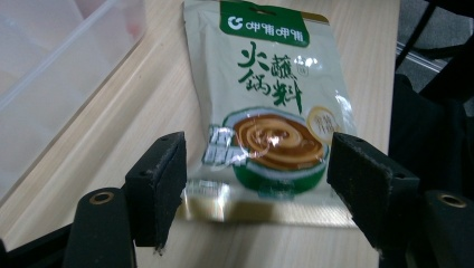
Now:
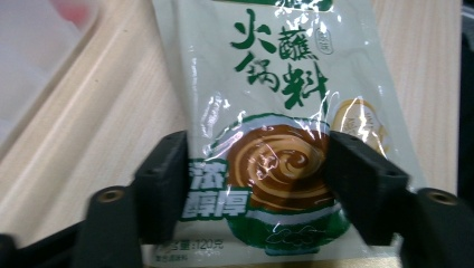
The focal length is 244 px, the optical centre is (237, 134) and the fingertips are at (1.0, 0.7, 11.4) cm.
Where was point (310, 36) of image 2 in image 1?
[293, 62]
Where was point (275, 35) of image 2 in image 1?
[269, 59]
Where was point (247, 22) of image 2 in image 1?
[250, 50]
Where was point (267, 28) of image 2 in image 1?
[264, 54]
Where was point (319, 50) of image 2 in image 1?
[298, 73]
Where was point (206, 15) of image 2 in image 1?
[223, 43]
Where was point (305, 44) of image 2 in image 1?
[289, 68]
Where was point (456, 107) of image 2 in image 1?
[388, 118]
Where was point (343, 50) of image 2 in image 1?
[315, 75]
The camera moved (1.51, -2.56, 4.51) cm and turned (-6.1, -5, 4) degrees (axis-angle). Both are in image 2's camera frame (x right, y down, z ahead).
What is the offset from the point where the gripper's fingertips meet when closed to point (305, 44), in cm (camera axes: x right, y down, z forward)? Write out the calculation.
In image 1: (289, 68)
Lens distortion: small, but the parallax is too slight for a reliable depth
Depth ~ 11.4 cm
Right of the camera = (x - centre x) * depth / focal length = (305 - 237) * 11.4 / 244 = 3.2 cm
Down from the camera = (y - centre y) * depth / focal length = (44 - 134) * 11.4 / 244 = -4.2 cm
Offset = (right, down, depth) - fingertips = (3.2, -4.2, 11.4) - (1.0, 0.7, 11.4) = (2.2, -4.9, 0.0) cm
If I closed now, would that point be between the fingertips? no
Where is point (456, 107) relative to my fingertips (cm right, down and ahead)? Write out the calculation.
In image 1: (388, 118)
Lens distortion: small
Corrected for the turn = (388, 118) rotated by (6.1, 5, -4) degrees = (419, 78)
Parallax in x = 419 - 456 = -37 px
Pixels from centre = 419 - 237 = 182 px
Depth = (focal length * move right - pixels from centre * move ahead) / parallax = (244 * 1.51 - 182 * 4.51) / (-37) = (368.44 - 820.82) / (-37) = -452.38 / (-37) = 12.2 cm
Right of the camera ~ 11.1 cm
Down from the camera ~ -1.3 cm
Offset = (right, down, depth) - fingertips = (11.1, -1.3, 12.2) - (1.0, 0.7, 11.4) = (10.1, -2.0, 0.8) cm
If I closed now, would that point be between the fingertips? no
